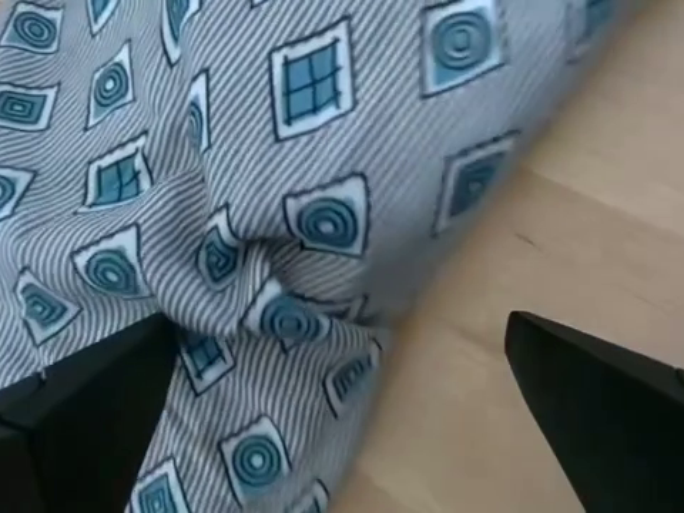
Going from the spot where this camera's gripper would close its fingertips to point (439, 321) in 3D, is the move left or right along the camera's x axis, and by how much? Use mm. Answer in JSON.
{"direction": "right", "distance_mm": 25}

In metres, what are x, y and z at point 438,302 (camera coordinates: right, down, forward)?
(0.026, 0.013, 0.128)

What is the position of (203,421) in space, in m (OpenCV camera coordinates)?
(-0.030, 0.035, 0.097)

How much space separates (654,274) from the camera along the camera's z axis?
114 mm

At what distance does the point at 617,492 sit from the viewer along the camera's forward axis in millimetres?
79

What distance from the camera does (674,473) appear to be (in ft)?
0.226

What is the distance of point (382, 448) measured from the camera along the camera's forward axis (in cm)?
12.5

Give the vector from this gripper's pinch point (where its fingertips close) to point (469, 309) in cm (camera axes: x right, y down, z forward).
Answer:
(3.2, -0.4, 1.5)

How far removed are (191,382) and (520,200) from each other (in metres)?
0.095

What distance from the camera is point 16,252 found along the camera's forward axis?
0.094 meters

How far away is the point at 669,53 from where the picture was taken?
0.401ft

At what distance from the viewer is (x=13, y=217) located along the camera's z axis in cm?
9.5

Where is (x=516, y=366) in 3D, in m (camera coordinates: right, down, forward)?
(0.038, 0.025, 0.106)

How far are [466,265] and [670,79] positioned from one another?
67 millimetres

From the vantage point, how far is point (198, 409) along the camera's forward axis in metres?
0.097

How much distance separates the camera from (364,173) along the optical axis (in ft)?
0.279

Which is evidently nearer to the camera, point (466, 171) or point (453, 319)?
point (466, 171)

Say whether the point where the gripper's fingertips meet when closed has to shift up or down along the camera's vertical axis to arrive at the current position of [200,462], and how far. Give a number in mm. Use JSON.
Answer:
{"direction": "down", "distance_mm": 27}

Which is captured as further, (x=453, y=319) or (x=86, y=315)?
(x=453, y=319)

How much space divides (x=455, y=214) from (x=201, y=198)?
0.051m

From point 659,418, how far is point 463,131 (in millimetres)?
55

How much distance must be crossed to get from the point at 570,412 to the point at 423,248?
4.0 centimetres

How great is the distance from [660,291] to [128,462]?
121 mm

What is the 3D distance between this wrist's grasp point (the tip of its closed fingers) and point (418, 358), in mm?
27

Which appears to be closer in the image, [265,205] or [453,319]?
[265,205]
